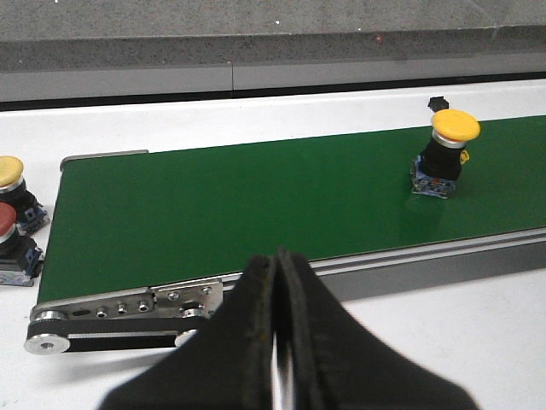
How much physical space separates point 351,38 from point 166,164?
32.2 cm

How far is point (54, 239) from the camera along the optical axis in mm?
335

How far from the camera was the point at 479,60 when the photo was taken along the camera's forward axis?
64.0 cm

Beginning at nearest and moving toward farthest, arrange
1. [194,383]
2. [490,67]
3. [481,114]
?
[194,383] → [481,114] → [490,67]

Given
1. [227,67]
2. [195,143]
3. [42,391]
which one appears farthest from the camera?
[227,67]

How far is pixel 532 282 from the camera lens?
1.372 ft

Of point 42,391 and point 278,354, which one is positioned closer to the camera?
point 278,354

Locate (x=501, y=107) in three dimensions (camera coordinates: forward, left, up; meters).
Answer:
(0.623, -0.334, 0.118)

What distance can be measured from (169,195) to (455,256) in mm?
258

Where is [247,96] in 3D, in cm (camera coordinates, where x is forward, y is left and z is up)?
(60.9, 3.8, 13.2)

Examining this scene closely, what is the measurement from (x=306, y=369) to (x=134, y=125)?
52.4 cm

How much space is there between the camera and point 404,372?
0.06 metres

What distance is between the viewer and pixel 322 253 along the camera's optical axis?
0.34 meters

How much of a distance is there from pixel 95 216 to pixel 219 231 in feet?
0.34

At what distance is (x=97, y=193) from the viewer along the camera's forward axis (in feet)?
1.22

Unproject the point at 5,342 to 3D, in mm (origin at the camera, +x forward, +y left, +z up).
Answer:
(344, 218, -125)

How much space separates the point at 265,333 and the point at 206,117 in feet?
1.70

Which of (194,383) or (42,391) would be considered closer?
(194,383)

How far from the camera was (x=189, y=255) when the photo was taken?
1.085 feet

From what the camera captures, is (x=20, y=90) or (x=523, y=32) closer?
(x=20, y=90)

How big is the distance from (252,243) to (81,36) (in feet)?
1.15

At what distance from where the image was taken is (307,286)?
0.299ft

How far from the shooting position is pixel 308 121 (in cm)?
57.7
